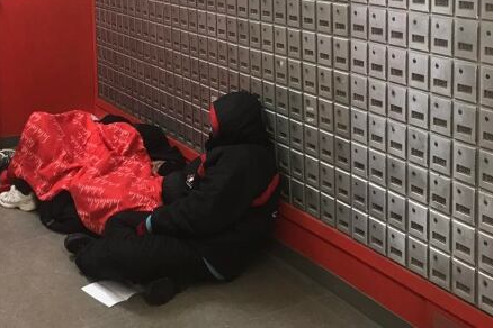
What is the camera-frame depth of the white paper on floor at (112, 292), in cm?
274.6
